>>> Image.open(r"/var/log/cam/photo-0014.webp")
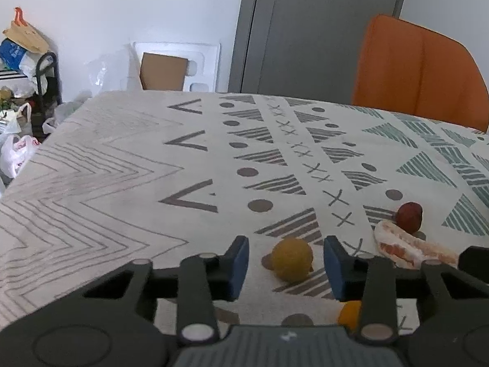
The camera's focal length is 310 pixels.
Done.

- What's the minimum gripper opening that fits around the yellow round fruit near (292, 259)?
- 1.1 in
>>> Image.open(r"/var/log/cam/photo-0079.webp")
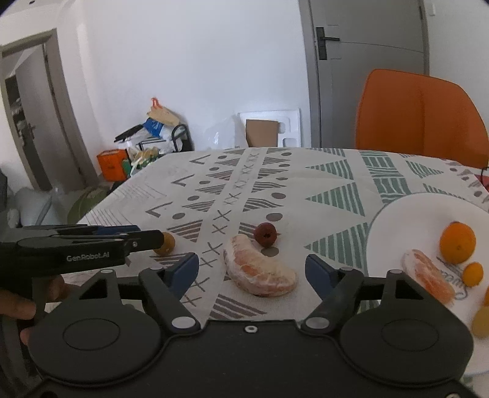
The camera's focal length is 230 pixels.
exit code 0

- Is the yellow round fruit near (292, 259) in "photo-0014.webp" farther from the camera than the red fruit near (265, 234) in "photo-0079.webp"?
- No
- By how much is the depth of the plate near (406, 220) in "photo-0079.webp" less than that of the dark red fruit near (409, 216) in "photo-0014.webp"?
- 1.5 in
